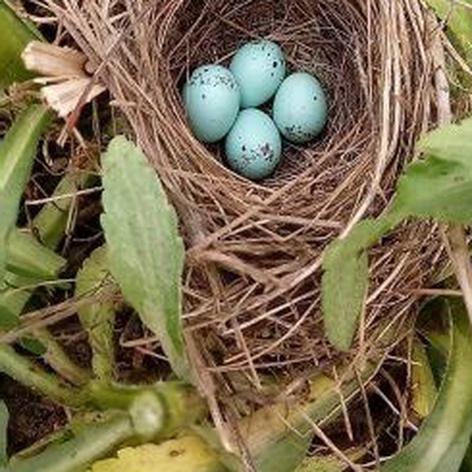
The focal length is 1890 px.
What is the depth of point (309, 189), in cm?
56.6
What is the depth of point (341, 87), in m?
0.61
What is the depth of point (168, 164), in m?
0.54
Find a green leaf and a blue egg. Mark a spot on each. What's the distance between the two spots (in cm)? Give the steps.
Green leaf: pixel (143, 243), depth ≈ 48.7 cm
Blue egg: pixel (210, 103), depth ≈ 58.7 cm
Offset in the image plane ≈ 3.7 cm
Depth offset = 58.7 - 48.7 = 10.0 cm
Total distance = sqrt(offset in the image plane^2 + depth offset^2) = sqrt(3.7^2 + 10.0^2) = 10.7 cm
